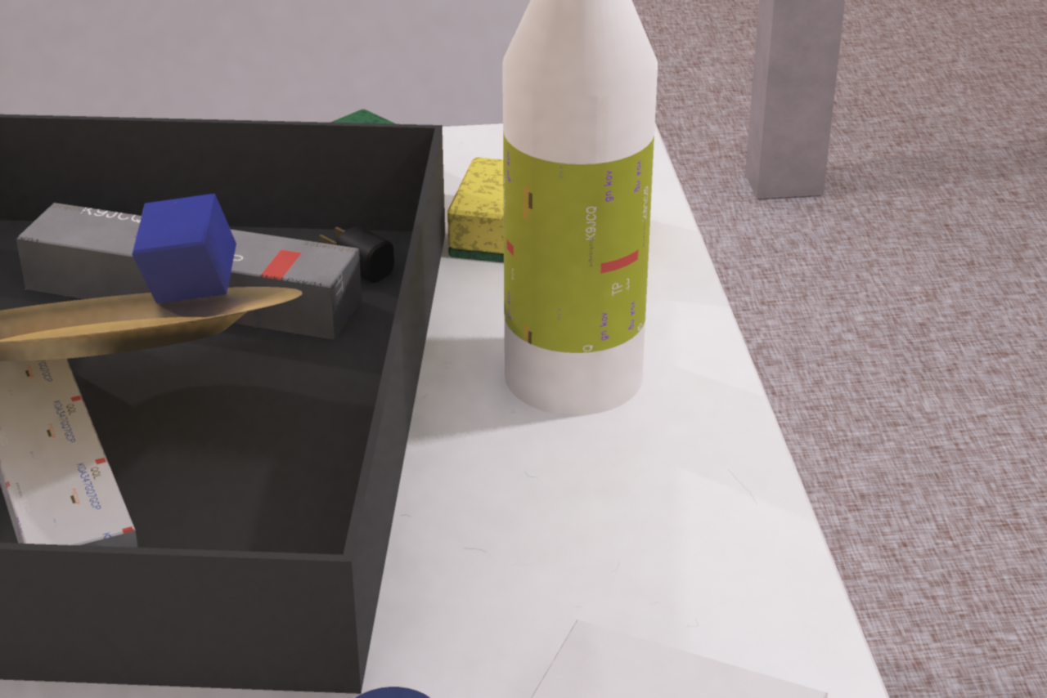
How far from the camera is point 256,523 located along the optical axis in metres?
0.832

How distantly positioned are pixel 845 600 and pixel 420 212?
318 mm

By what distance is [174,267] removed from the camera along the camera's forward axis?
896mm

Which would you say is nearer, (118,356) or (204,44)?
(118,356)

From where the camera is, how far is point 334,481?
860 mm

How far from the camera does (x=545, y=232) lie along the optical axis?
854 millimetres

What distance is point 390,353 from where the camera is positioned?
0.827 meters

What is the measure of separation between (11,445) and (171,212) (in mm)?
156

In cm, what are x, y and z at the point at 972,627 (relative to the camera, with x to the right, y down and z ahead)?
(47.1, 29.2, 179.8)

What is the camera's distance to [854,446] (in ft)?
6.759

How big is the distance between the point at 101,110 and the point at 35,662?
77.9 cm

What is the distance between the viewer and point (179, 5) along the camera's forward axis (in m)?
1.387

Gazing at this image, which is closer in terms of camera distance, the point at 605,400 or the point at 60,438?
the point at 60,438

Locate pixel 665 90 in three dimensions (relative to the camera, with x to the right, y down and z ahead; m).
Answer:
(0.239, -0.436, 2.889)

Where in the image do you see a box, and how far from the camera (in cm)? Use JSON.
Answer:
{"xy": [56, 461], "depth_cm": 81.2}

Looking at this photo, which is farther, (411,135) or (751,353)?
(751,353)

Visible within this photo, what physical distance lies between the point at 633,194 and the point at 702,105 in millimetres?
2030

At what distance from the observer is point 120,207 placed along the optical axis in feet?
3.513
